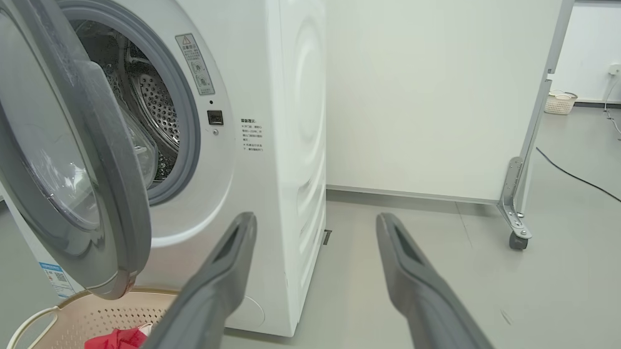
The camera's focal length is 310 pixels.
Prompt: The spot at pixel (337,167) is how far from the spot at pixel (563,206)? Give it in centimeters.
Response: 82.5 cm

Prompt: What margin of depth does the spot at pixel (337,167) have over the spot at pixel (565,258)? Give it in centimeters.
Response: 29.7 cm

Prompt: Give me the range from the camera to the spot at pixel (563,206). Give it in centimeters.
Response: 108.8 cm

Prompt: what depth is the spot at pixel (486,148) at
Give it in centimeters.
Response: 96.9 cm

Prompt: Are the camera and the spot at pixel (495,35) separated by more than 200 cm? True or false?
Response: false

